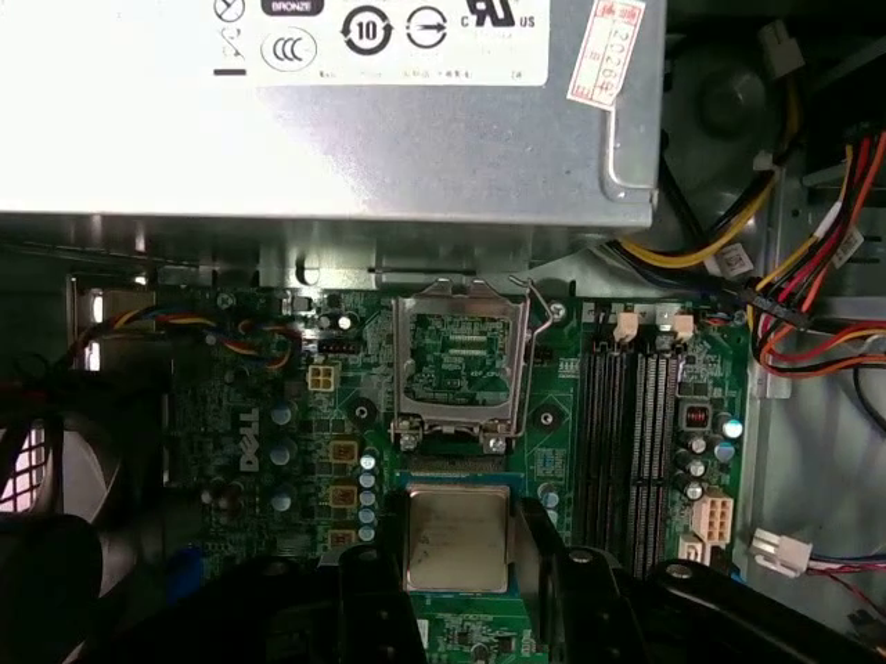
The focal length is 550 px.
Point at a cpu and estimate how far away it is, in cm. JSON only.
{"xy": [454, 537], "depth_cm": 15.7}
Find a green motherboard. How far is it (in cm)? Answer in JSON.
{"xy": [277, 417], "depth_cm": 21.7}
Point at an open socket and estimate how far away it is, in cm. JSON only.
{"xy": [460, 363], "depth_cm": 22.1}
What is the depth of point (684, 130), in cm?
22.2
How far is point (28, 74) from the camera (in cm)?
7.6
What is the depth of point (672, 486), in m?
0.222
